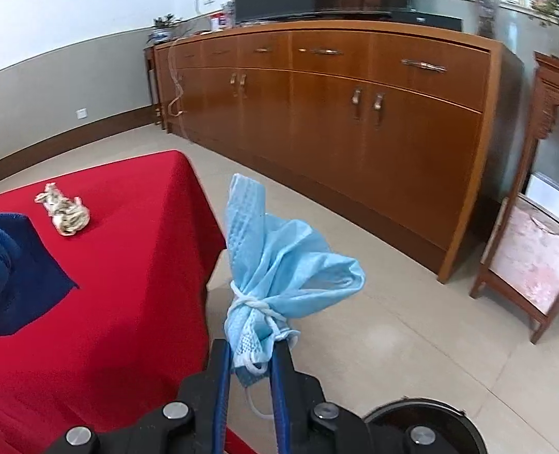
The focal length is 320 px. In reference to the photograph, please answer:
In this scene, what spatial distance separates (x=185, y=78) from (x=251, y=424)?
6.446 feet

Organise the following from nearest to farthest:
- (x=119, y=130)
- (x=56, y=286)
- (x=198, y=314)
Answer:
(x=56, y=286) → (x=198, y=314) → (x=119, y=130)

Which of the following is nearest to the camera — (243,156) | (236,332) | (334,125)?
(236,332)

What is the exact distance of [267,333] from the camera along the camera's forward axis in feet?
0.37

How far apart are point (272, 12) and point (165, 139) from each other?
4.232 feet

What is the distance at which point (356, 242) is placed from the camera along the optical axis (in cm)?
113.5

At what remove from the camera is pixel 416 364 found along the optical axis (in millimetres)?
697

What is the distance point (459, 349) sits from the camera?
0.73 meters

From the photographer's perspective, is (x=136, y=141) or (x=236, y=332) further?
(x=136, y=141)

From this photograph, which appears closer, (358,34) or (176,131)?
(358,34)

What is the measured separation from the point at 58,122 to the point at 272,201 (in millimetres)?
2210

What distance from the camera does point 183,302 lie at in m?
0.37

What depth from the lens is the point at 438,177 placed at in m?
0.86

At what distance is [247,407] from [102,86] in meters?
2.81

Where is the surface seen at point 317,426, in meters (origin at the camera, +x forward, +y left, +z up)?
(0.067, -0.010, -0.048)

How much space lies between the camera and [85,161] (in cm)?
204.7

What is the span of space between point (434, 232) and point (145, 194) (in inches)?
33.58

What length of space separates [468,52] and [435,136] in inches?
10.94

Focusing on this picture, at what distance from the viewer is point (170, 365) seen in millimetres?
242

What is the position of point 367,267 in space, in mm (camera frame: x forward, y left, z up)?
(1020, -293, -127)

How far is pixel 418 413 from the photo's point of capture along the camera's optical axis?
38.9cm

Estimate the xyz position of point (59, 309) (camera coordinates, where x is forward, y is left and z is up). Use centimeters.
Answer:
(25.3, 21.9, -7.7)

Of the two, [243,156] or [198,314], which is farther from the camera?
[243,156]
